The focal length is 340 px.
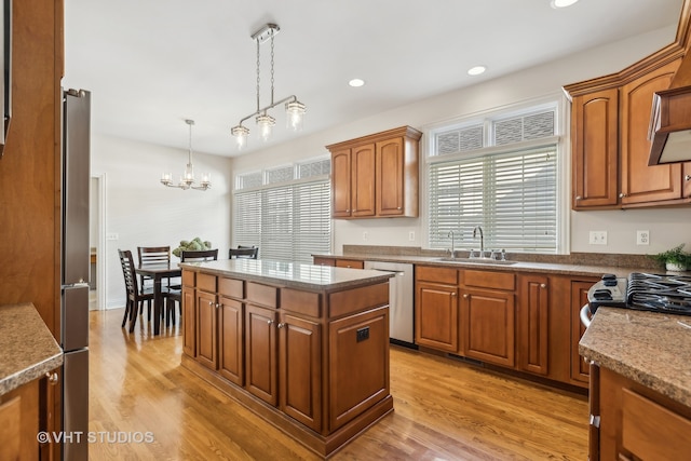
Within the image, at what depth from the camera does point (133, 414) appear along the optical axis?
223 centimetres

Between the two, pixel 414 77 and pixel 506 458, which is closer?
pixel 506 458

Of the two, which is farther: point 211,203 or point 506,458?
point 211,203

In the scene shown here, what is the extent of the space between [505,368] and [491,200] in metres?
1.59

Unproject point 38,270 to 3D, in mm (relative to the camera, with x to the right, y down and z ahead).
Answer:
(-1187, 154, 1321)

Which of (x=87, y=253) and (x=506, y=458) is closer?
(x=87, y=253)

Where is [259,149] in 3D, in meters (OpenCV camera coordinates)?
(-1.57, -1.48, 6.25)

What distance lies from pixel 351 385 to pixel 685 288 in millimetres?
1669

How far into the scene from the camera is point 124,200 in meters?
5.44

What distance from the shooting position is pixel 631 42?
2.68 m

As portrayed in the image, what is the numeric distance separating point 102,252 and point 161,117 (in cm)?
233

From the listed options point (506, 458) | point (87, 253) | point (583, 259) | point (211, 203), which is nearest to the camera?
point (87, 253)

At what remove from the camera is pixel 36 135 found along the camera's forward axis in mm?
1319

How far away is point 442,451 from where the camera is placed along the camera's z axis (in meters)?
1.86

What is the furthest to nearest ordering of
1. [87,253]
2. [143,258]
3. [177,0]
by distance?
[143,258] → [177,0] → [87,253]

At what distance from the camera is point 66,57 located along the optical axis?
2.91 meters

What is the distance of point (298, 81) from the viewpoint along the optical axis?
3.42 metres

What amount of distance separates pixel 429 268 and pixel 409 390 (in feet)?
3.61

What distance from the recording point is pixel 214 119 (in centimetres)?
457

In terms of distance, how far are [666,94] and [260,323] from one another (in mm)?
2200

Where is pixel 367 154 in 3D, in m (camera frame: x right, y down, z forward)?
(0.26, -0.90, 4.05)

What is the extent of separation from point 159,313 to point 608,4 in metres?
4.91

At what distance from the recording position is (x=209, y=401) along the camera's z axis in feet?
7.91
